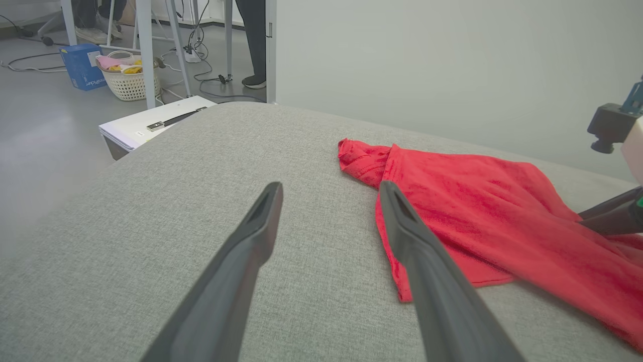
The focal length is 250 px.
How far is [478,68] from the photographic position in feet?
1.708

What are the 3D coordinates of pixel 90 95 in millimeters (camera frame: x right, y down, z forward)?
(-1055, -352, 1071)

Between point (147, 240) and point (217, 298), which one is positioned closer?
point (217, 298)

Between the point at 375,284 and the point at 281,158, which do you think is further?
the point at 281,158

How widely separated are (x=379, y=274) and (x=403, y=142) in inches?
9.40

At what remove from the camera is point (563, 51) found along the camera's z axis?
0.463 meters

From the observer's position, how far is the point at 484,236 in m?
0.214

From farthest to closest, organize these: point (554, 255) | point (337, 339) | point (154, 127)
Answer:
point (154, 127) → point (554, 255) → point (337, 339)

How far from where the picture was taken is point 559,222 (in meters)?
0.231

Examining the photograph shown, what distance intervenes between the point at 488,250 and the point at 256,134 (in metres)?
0.291

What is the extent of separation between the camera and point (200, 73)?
4.775 feet

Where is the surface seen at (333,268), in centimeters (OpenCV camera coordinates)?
(1.0, 7.6, 19.3)

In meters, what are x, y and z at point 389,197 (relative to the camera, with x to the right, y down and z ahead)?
(0.027, 0.010, 0.098)

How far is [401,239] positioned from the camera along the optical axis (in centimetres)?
8.3

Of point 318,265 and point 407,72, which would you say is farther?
point 407,72

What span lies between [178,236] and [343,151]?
0.639ft

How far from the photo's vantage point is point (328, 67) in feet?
1.975

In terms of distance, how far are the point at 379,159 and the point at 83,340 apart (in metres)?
0.286

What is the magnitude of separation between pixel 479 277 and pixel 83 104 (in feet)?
4.756

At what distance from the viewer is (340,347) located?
0.155 metres

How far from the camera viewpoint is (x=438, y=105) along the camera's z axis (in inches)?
23.01

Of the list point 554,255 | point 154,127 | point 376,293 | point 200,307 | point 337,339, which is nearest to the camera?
point 200,307

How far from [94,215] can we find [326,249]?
0.208m
